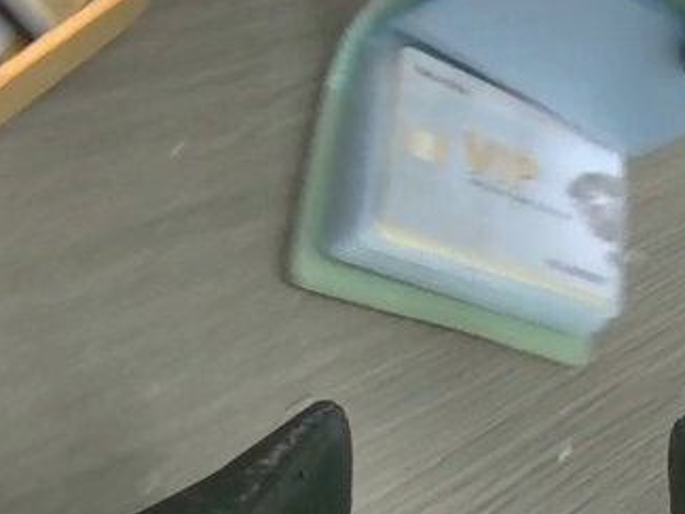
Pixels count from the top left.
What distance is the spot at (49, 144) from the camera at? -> About 238 mm.
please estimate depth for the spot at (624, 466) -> About 291 mm.
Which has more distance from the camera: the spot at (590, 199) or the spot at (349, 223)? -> The spot at (590, 199).
